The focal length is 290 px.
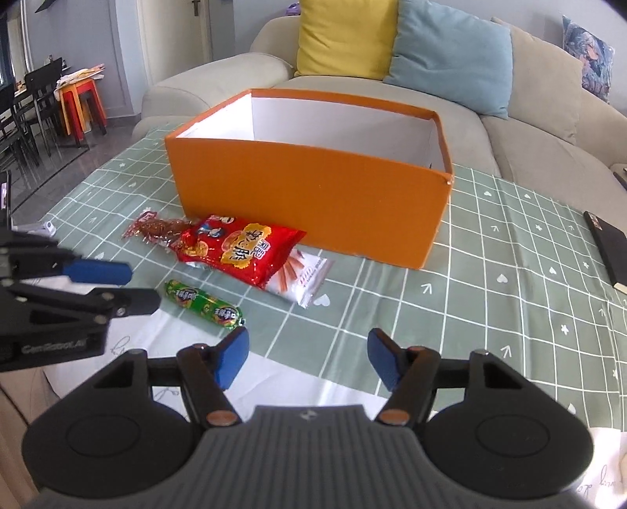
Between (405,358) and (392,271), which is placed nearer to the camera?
(405,358)

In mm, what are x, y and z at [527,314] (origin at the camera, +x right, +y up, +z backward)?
(241, -56, -256)

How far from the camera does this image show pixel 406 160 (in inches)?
16.66

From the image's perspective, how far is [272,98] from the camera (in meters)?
0.41

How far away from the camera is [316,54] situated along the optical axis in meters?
0.91

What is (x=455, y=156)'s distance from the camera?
0.53 m

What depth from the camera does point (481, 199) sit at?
40.5 centimetres

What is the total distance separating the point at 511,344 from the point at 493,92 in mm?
892

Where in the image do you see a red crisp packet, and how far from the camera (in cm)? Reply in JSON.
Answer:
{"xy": [238, 251], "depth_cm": 26.6}

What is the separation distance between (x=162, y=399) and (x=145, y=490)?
0.682 feet

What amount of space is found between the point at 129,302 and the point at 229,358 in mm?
89

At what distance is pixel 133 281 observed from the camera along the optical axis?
11.32 inches

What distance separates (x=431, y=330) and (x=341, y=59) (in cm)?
104.8

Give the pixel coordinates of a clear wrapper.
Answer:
[157, 228]

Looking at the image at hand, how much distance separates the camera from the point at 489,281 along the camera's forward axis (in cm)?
29.1

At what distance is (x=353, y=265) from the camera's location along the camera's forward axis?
1.006 feet

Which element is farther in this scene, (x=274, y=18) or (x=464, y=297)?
(x=274, y=18)

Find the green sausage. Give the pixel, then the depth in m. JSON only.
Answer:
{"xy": [203, 304], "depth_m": 0.246}

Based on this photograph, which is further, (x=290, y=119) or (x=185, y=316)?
(x=290, y=119)

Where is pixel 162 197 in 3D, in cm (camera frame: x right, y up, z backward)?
(-22.4, 10.2, -39.8)
